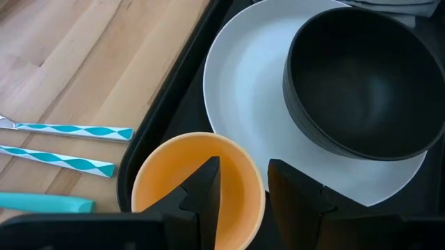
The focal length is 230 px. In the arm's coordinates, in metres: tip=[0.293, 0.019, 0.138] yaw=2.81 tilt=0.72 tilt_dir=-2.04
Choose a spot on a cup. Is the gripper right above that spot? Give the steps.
Cup: pixel (167, 173)
Spot straight below the gripper: (220, 190)
Gap right in the picture ≈ -0.045 m
Gap up in the picture ≈ 0.005 m
Picture right, in the arm's axes = (cos(yaw), sin(yaw)) = (cos(2.81), sin(2.81)) = (-0.946, 0.326)
Picture up, in the arm's axes = (-sin(yaw), cos(yaw)) = (-0.326, -0.946)
Move = gap right × picture right + gap up × picture up = -0.045 × (-0.946, 0.326) + 0.005 × (-0.326, -0.946) = (0.041, -0.019) m
Target = tip + move = (0.293, 0.019) + (0.041, -0.019) = (0.334, 0.000) m
Distance to move = √(0.041² + (-0.019)²) = 0.045 m
Lined up (within 0.02 m)? 0.045 ≥ 0.02, so no
